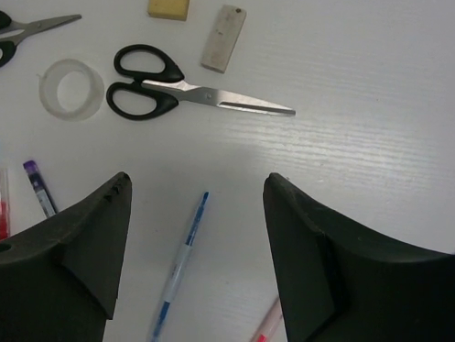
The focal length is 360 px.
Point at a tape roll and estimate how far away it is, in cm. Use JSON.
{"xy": [63, 67], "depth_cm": 30.2}
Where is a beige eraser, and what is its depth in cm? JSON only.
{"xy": [167, 3], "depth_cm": 30.1}
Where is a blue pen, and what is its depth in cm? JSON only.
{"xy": [171, 287], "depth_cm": 29.1}
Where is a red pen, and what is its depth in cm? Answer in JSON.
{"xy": [0, 197], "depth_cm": 31.0}
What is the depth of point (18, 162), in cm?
31.6
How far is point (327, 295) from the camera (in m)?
0.074
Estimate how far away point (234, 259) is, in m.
0.289
